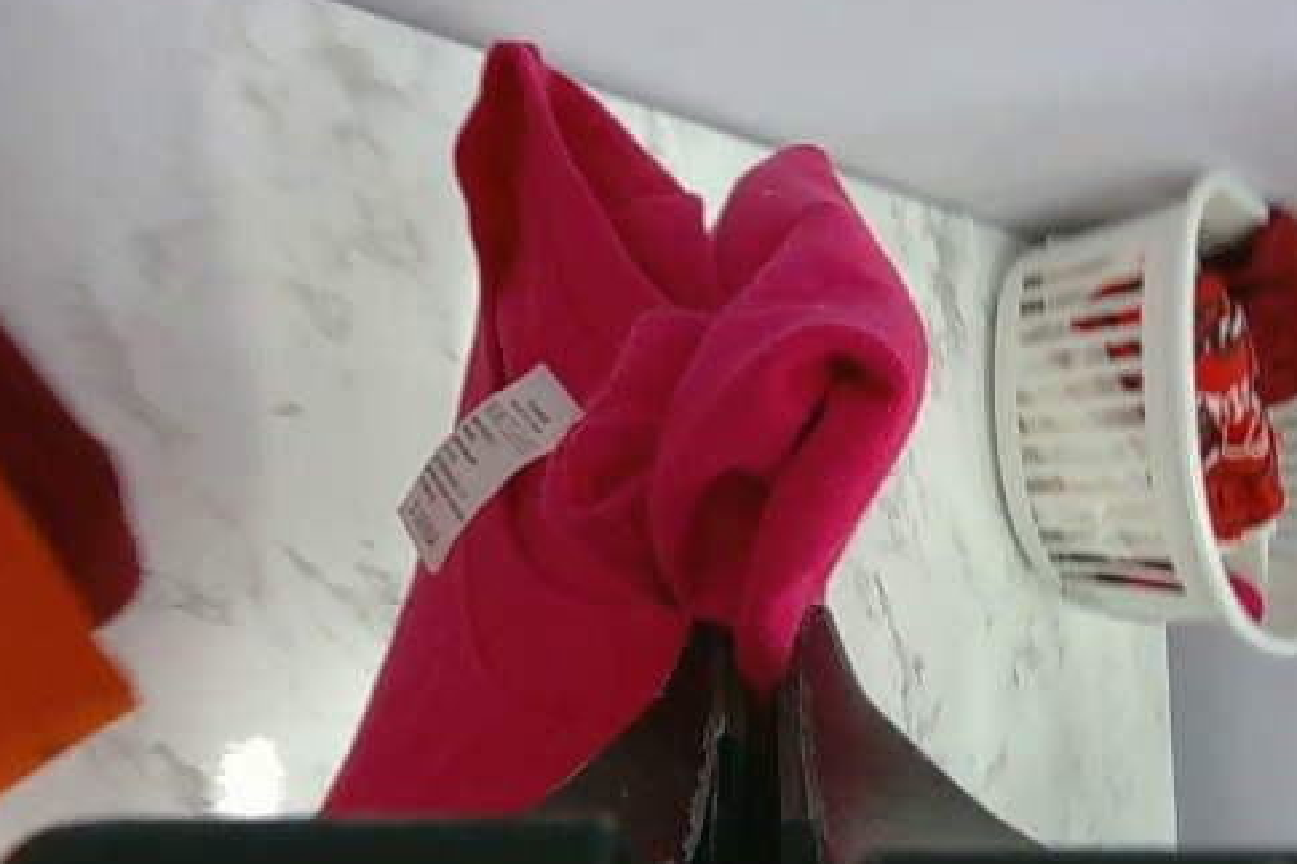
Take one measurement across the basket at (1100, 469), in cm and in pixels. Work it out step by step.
True span ≈ 28.7 cm
Opposite edges: (1177, 201), (1177, 619)
Apparent span = 619 − 201 = 418 px
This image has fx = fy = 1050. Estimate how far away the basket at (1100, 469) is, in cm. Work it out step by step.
Depth = focal length × true span ÷ apparent span = 1050 × 28.7 ÷ 418 = 72.1 cm
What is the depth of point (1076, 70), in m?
0.54
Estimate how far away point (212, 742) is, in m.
0.38
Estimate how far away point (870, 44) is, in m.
0.50
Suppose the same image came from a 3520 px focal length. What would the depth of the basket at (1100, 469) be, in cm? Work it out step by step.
Depth = focal length × true span ÷ apparent span = 3520 × 28.7 ÷ 418 = 241.7 cm
